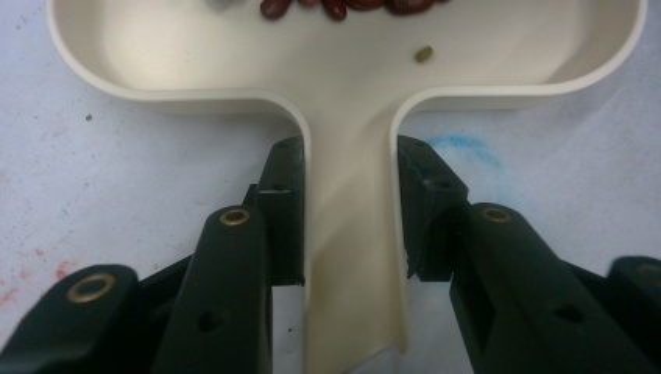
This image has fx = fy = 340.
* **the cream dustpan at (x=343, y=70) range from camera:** 107 mm
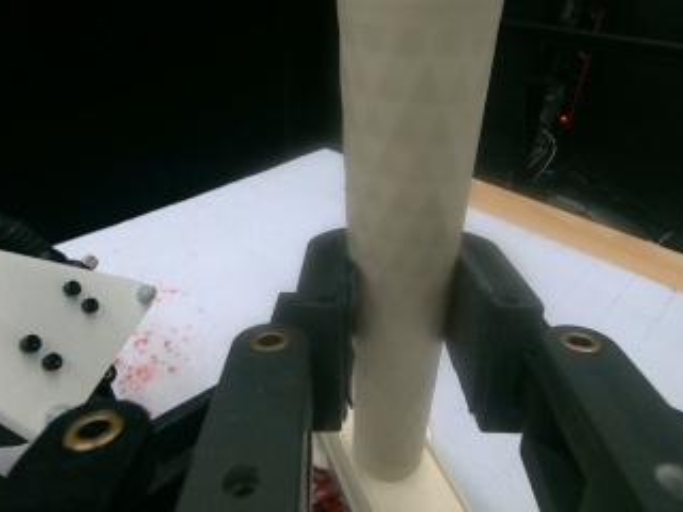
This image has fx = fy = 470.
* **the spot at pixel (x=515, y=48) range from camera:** 1329 mm
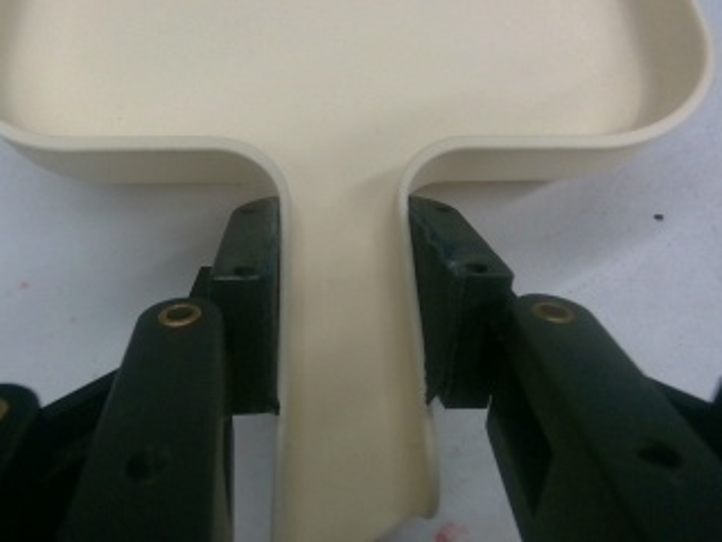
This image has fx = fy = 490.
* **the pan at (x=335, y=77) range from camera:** 122 mm
